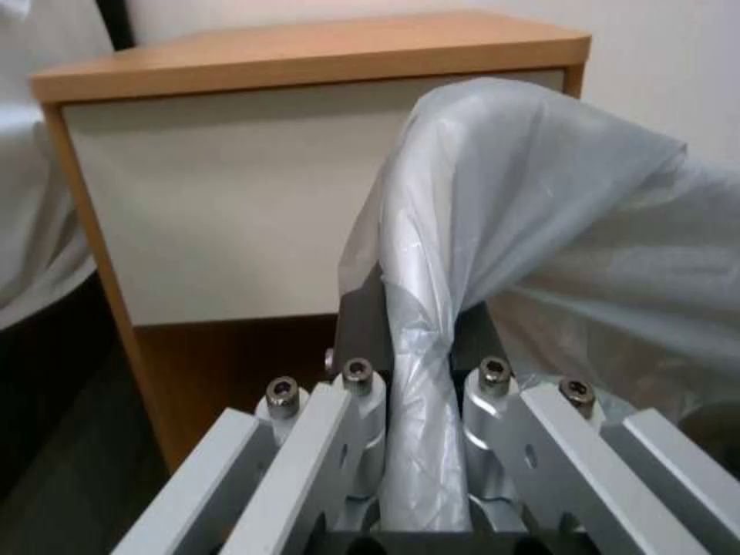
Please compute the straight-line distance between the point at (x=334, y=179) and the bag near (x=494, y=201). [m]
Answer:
Approximately 0.188 m.
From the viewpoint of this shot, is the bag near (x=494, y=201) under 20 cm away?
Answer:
Yep.
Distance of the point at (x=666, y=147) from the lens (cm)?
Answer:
Roughly 12.3 cm from the viewpoint.
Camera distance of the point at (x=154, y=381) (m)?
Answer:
The camera is 0.371 m from the point at (x=154, y=381).
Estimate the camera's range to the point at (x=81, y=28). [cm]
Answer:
I'd estimate 41.9 cm.
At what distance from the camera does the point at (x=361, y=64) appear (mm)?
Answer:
It's 240 mm away.
